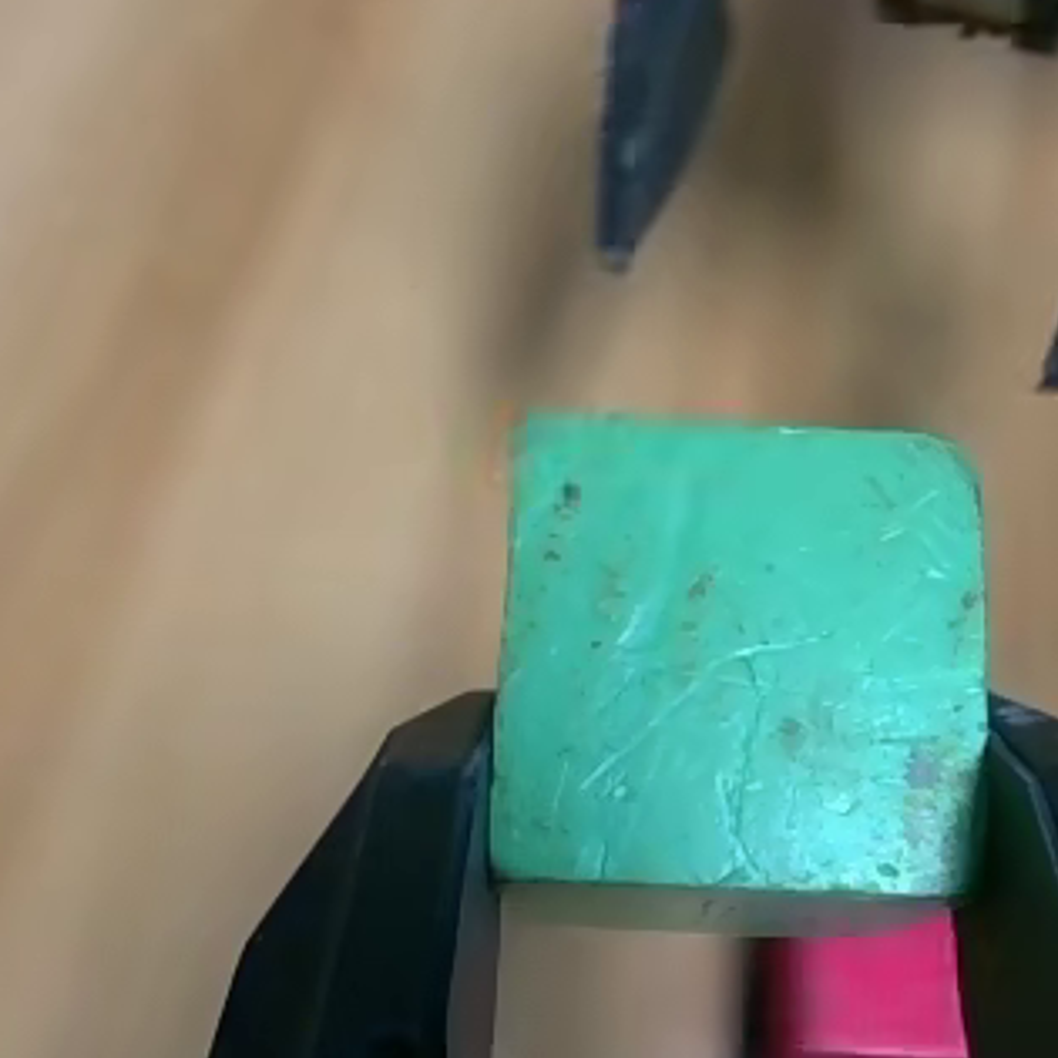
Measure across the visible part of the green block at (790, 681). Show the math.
Actual span ≈ 3.9 cm
Endpoints: (499, 664), (986, 693)
Span in pixels = √((986 − 499)² + (693 − 664)²) = 488 px
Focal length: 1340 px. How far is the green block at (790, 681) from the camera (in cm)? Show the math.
Depth = focal length × actual span / span in pixels = 1340 × 3.9 / 488 = 10.7 cm
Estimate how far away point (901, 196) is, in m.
0.330
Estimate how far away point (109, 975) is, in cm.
24.0
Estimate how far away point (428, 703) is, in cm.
26.6
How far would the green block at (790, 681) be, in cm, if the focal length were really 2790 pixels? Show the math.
Depth = focal length × actual span / span in pixels = 2790 × 3.9 / 488 = 22.3 cm
